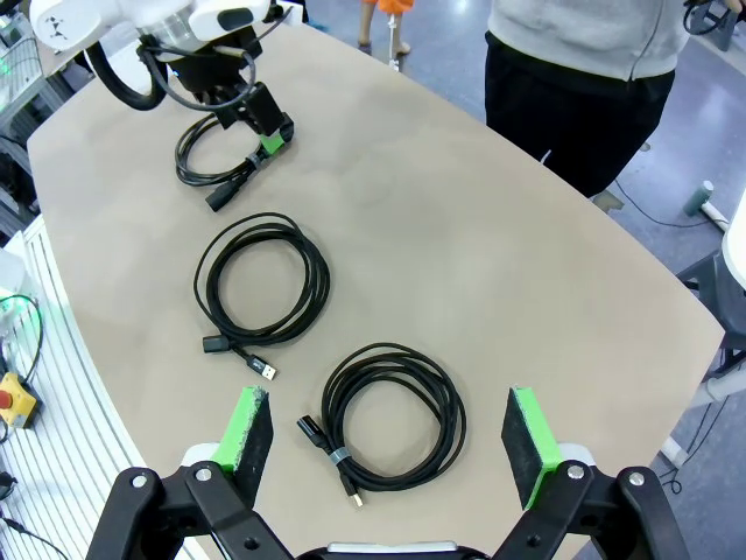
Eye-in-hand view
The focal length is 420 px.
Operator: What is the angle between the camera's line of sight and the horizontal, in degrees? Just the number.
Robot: 65
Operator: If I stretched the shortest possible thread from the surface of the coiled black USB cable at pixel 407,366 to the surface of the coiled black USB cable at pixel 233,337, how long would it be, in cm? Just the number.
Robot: 5
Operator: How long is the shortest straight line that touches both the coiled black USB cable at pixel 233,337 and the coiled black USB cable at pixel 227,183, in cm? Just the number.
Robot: 3
